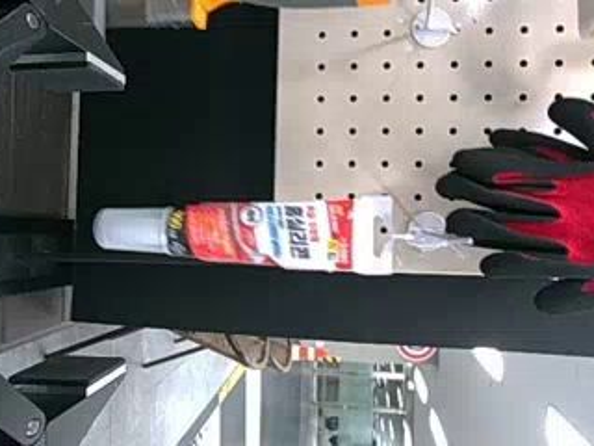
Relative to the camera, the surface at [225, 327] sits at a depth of 17.5 in.
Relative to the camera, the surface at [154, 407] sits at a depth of 86.5 in.
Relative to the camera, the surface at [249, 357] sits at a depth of 58.1 in.
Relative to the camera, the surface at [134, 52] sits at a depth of 18.7 in.
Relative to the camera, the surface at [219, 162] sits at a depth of 17.7 in.
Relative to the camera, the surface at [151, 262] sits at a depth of 16.4 in.
